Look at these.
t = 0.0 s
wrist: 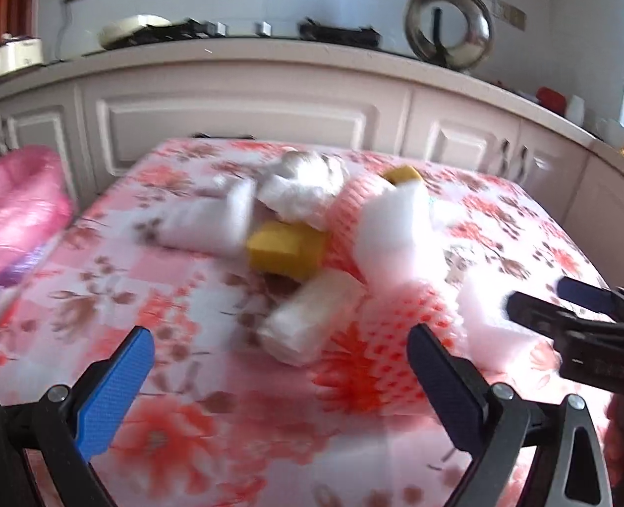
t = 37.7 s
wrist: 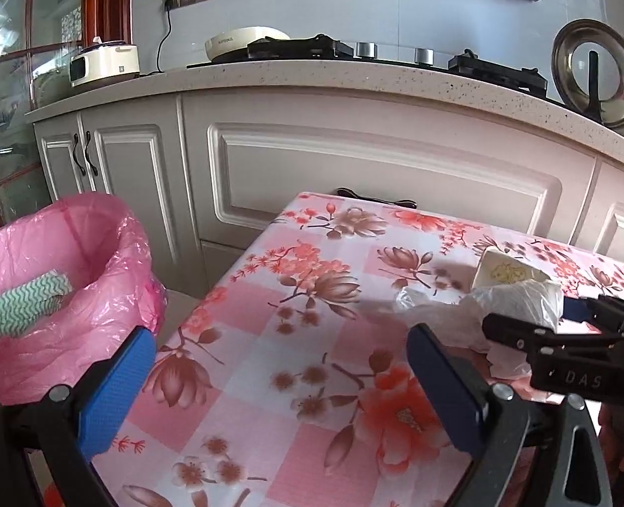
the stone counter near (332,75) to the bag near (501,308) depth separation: 18.3 centimeters
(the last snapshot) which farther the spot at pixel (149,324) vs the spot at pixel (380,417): The spot at pixel (149,324)
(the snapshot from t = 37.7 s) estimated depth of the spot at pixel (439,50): 72.7 centimeters
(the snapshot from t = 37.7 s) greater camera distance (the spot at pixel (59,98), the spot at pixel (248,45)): The spot at pixel (59,98)
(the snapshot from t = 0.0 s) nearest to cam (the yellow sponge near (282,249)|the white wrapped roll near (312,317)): The white wrapped roll
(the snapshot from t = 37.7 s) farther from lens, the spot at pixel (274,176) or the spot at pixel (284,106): The spot at pixel (274,176)
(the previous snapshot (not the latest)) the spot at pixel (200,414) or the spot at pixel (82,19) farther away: The spot at pixel (82,19)
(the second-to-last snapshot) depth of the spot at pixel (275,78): 50.6 centimeters
